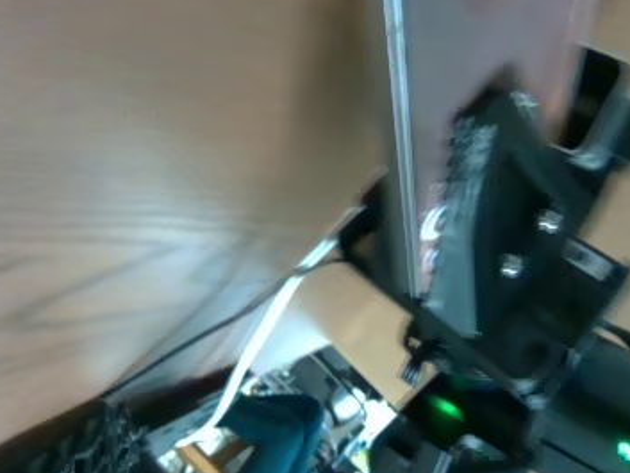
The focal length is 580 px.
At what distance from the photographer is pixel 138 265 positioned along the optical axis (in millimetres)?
391

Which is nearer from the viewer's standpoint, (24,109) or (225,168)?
(24,109)

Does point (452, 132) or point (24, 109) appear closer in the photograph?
point (452, 132)

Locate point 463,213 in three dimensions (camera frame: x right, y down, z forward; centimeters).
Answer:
(4.1, -0.6, 15.6)

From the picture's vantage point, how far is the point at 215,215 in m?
0.416

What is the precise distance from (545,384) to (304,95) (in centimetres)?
25.8

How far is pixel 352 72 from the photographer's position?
1.344 ft

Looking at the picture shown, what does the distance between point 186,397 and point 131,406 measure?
103 millimetres

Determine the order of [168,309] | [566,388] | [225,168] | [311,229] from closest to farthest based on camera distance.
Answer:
[566,388]
[225,168]
[168,309]
[311,229]

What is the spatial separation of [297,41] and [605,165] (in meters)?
0.194

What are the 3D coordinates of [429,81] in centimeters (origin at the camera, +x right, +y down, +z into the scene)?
(2.6, -3.5, 12.9)

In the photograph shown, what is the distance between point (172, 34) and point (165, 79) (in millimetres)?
24

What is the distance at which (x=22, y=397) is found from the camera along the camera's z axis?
40.5cm

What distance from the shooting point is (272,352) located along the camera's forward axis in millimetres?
783

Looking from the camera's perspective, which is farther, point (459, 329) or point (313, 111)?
point (313, 111)

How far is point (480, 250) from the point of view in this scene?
0.167 meters

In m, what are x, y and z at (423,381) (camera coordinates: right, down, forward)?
(0.055, 0.072, 0.287)

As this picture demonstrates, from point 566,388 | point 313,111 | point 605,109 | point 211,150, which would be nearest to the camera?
point 605,109

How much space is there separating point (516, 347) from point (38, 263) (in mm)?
247

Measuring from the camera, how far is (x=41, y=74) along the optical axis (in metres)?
0.238

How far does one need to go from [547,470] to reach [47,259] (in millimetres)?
271

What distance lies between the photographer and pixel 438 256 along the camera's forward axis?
6.51 inches

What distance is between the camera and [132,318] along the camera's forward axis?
437mm
